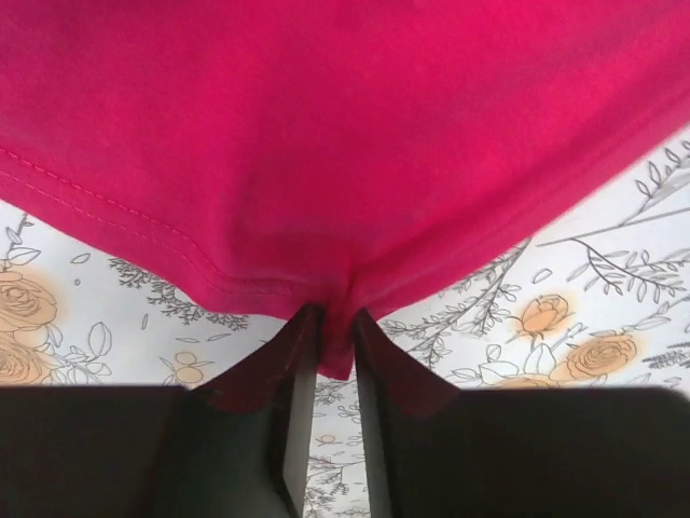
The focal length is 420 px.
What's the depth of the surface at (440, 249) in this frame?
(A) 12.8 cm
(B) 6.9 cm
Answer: A
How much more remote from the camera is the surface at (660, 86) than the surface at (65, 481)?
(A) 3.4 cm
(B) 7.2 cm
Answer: B
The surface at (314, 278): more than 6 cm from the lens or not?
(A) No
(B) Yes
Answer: B
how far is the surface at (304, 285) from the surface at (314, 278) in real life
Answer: 0.5 cm
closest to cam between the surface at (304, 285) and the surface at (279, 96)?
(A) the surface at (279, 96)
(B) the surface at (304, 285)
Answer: A
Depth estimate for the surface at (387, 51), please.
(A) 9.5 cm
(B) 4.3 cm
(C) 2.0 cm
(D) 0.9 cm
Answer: A
